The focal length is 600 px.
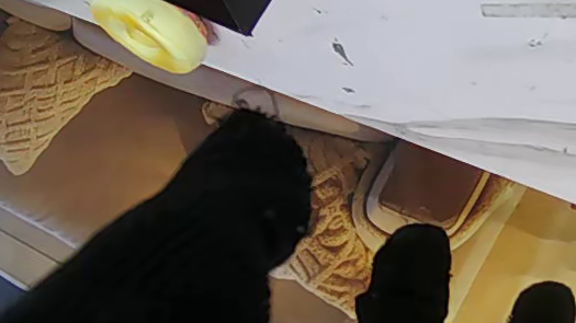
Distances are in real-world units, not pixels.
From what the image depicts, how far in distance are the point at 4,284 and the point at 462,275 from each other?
50.3 centimetres

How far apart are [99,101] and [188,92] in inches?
4.86

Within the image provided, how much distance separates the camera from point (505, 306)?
18.95 inches

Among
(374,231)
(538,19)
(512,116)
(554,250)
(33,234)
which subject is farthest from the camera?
(33,234)

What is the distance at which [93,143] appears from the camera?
30.99 inches

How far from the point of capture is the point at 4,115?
0.87m

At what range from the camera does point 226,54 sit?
21.25 inches

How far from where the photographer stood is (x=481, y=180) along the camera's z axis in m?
0.55

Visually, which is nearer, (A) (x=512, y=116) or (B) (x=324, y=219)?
(A) (x=512, y=116)

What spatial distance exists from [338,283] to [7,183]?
448mm

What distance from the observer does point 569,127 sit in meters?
0.33

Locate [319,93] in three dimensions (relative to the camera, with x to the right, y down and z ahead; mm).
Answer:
(29, -55, 507)

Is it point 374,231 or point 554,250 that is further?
point 374,231

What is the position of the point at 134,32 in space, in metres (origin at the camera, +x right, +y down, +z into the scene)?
(-0.104, -0.092, 0.483)

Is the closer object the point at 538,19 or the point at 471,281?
the point at 538,19

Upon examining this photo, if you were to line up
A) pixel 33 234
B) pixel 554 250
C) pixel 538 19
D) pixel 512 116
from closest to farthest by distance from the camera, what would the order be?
pixel 538 19 < pixel 512 116 < pixel 554 250 < pixel 33 234

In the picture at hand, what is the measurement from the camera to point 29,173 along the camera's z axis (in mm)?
802

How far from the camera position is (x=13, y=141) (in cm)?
83.7

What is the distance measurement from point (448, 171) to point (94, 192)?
1.323ft

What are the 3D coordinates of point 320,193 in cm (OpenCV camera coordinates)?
(3.6, 3.2, 62.1)

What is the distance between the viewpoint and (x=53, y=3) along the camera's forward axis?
27.08 inches

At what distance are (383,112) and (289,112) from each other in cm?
21.4

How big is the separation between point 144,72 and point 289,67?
357 mm
